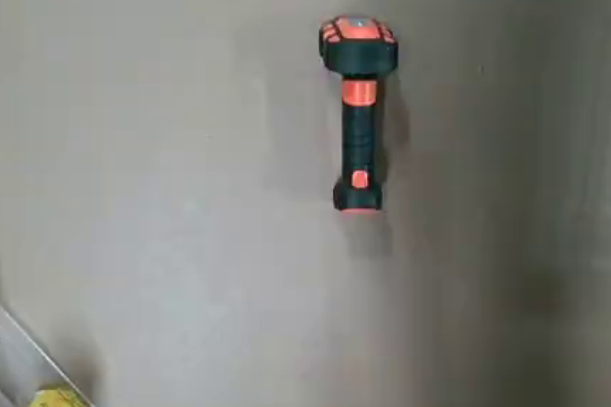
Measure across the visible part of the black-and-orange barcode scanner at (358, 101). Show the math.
Actual span ~ 18.5 cm
Edges: (358, 17), (358, 212)
Span in pixels = 212 - 17 = 195 px
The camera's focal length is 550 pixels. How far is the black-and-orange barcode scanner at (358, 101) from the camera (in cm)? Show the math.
Depth = focal length * actual span / span in pixels = 550 * 18.5 / 195 = 52.2 cm
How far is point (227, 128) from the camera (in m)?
0.586
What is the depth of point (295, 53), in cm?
57.3
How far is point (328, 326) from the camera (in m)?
0.637
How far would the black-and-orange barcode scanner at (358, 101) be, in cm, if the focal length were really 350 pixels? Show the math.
Depth = focal length * actual span / span in pixels = 350 * 18.5 / 195 = 33.2 cm
